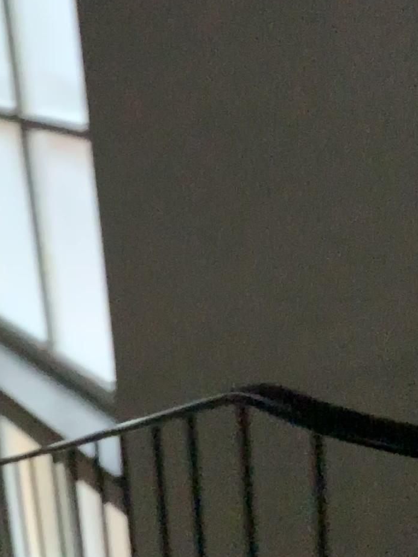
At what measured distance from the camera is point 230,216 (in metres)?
1.94

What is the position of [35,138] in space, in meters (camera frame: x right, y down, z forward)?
(-0.56, -0.45, 3.10)

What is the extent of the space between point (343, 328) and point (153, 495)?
3.06 feet

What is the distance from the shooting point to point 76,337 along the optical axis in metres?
3.18

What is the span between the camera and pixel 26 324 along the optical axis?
3.49 metres

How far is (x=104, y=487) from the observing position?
2.60 m

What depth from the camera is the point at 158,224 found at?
217 cm

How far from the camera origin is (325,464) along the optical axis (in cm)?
188

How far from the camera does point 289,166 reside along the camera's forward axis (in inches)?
68.9

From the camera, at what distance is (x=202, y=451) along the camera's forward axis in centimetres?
215

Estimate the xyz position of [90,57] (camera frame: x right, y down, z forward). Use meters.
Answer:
(-0.27, -0.51, 2.21)

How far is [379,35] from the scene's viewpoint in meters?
1.50

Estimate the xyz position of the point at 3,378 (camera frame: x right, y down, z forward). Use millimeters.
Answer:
(-737, 361, 3461)
